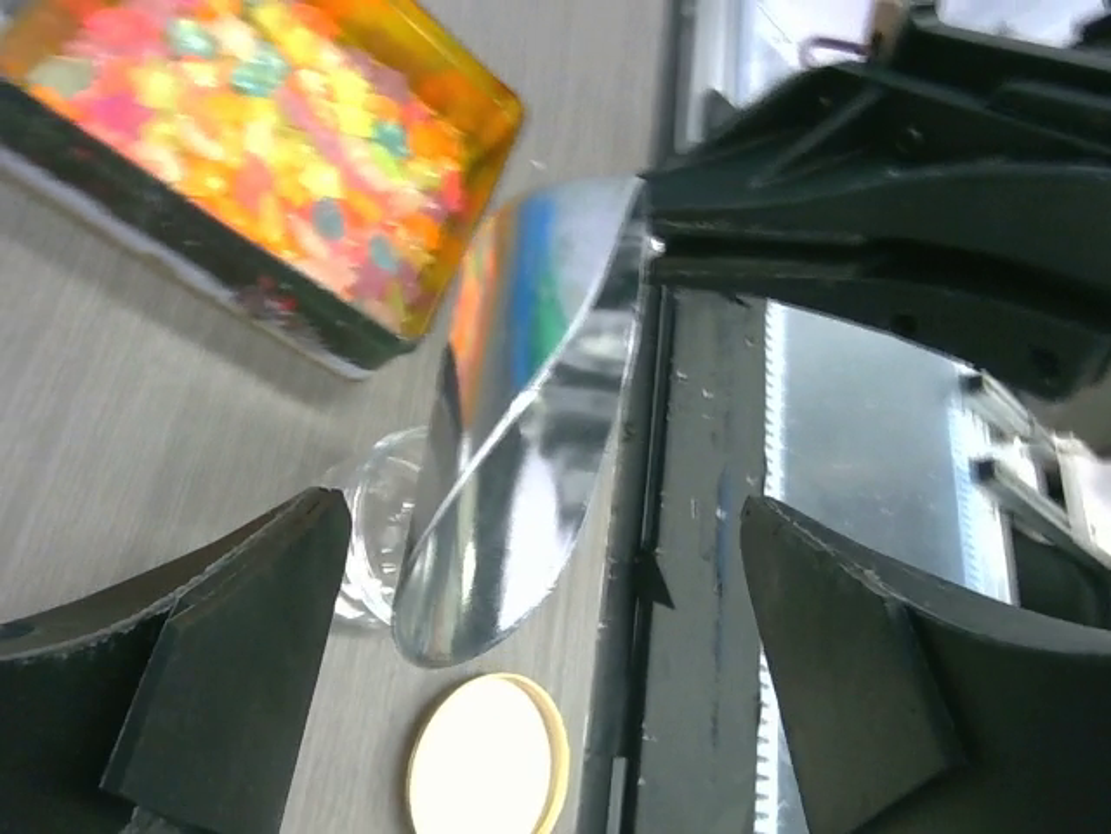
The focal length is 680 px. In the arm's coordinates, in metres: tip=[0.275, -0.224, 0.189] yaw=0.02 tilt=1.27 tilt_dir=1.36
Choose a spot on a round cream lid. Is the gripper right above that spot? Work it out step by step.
Round cream lid: at (490, 756)
Spot straight below the gripper: (541, 504)
Gap right in the image ≈ 0.099 m, after correcting for the viewing angle (in raw pixels, the point is left of the landing spot)
Gap up in the image ≈ -0.079 m
Image right, in the arm's axes = (cos(yaw), sin(yaw)) = (cos(0.02), sin(0.02)) = (1.000, 0.020)
Image up, in the arm's axes = (-sin(yaw), cos(yaw)) = (-0.020, 1.000)
Move = gap right × image right + gap up × image up = 0.099 × (1.000, 0.020) + (-0.079) × (-0.020, 1.000) = (0.101, -0.077) m
New position = tip + move = (0.275, -0.224) + (0.101, -0.077) = (0.376, -0.301) m
Distance to move = √(0.101² + (-0.077)²) = 0.127 m
Lined up (within 0.02 m)? 0.127 ≥ 0.02, so no
